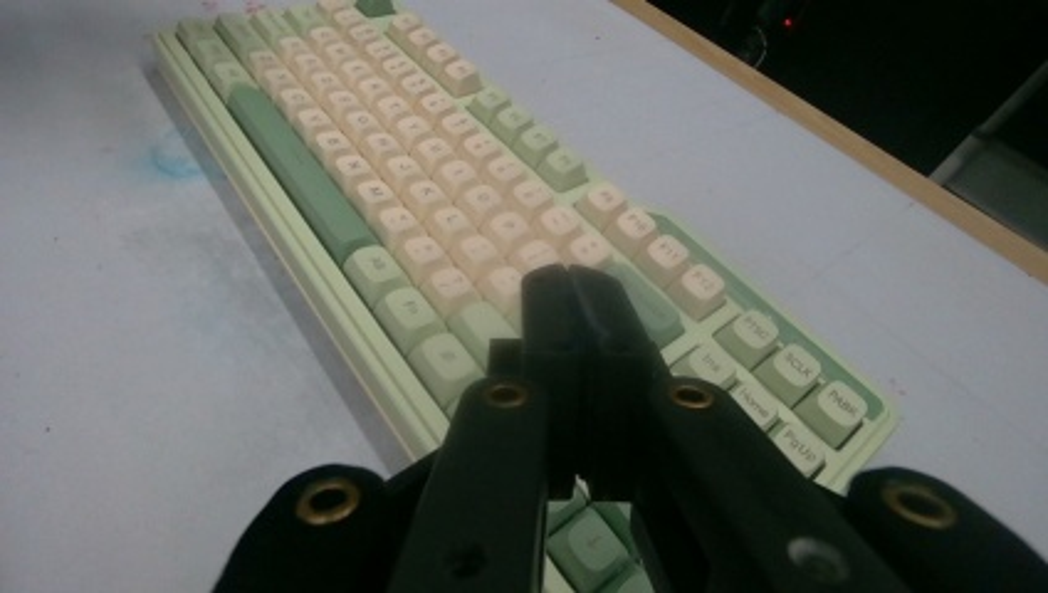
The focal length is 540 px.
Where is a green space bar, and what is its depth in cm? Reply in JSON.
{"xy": [339, 228], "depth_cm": 20.5}
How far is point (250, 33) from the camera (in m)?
0.282
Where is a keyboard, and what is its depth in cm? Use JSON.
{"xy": [421, 193], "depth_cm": 22.5}
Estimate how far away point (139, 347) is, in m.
0.187
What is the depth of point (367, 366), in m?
0.182
